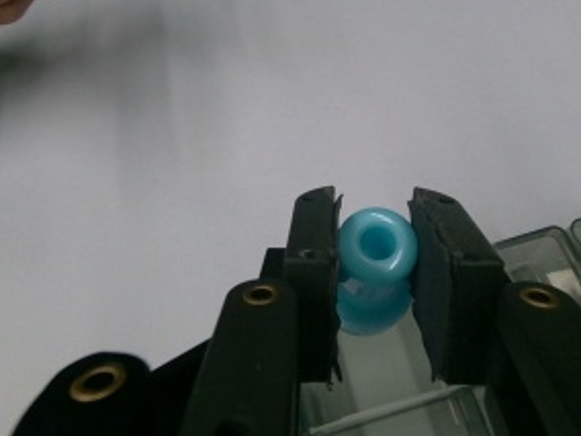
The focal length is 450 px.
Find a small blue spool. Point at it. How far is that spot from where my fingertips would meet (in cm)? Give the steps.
Where the fingertips would meet: pixel (363, 224), depth ≈ 11.2 cm
Small blue spool: pixel (375, 234), depth ≈ 9.7 cm
Ahead = object depth - fingertip depth = 9.7 - 11.2 = -1.5 cm
Right of the fingertips ≈ 0.1 cm
Down from the fingertips ≈ 0.1 cm
Straight-line distance = sqrt(ahead^2 + right^2 + down^2) = sqrt((-1.5)^2 + 0.1^2 + 0.1^2) = 1.5 cm
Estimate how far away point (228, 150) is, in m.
0.288
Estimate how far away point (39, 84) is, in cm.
33.3
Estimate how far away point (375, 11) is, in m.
0.339
